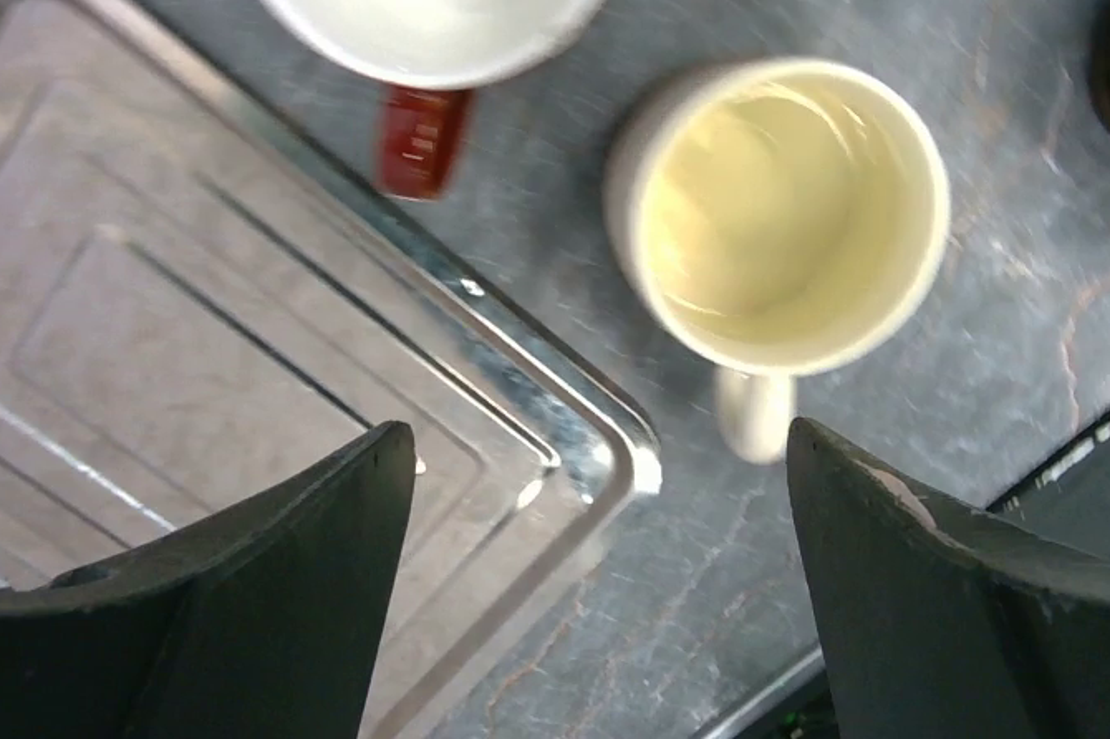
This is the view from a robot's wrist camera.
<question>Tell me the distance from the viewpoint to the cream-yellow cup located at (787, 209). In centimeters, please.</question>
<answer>It's 28.8 centimeters away.</answer>
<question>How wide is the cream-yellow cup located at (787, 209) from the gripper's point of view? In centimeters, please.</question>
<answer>About 9.2 centimeters.</answer>
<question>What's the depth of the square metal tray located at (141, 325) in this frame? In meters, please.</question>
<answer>0.315 meters.</answer>
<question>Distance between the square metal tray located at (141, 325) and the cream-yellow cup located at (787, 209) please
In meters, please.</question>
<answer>I get 0.284 meters.</answer>
